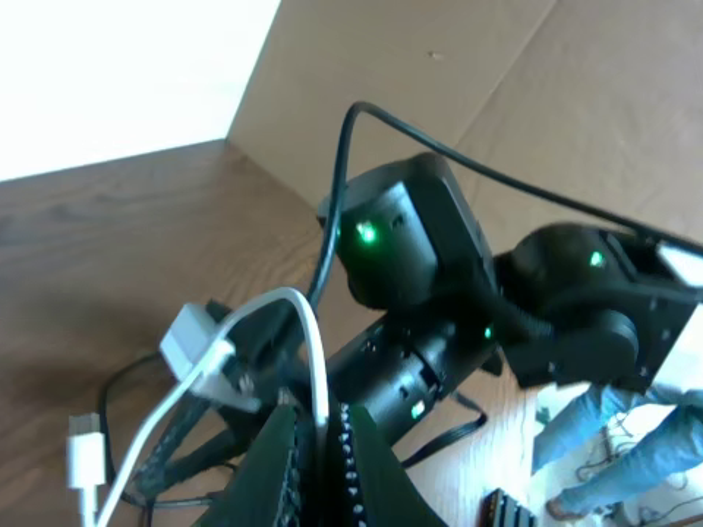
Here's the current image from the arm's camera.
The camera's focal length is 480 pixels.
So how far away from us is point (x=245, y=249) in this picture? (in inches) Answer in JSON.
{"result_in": 29}
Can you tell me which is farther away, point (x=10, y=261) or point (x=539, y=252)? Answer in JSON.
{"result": "point (x=10, y=261)"}
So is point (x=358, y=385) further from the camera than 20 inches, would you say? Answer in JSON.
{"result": false}
